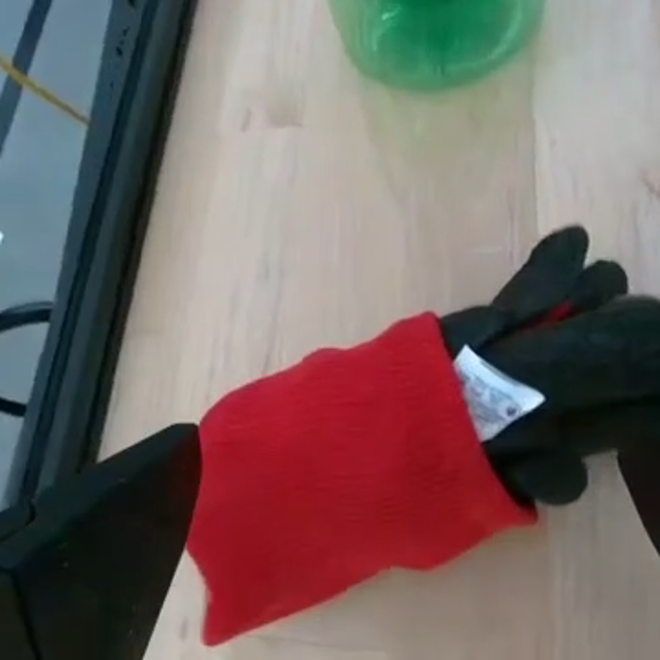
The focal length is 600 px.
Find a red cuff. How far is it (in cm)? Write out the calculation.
Pixel: (352, 488)
Endpoints: (294, 367), (369, 576)
Size in the image = sqrt((369 - 294)**2 + (576 - 367)**2) = 222 px
Physical size ~ 5.5 cm
Depth = focal length * physical size / size in the image = 600 * 5.5 / 222 = 14.9 cm
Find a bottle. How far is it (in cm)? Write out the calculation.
Pixel: (426, 44)
Endpoints: (345, 44), (523, 44)
Size in the image = 523 - 345 = 178 px
Physical size ~ 7.2 cm
Depth = focal length * physical size / size in the image = 600 * 7.2 / 178 = 24.3 cm
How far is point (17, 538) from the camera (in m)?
0.065
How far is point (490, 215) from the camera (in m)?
0.208
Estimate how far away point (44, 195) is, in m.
1.489
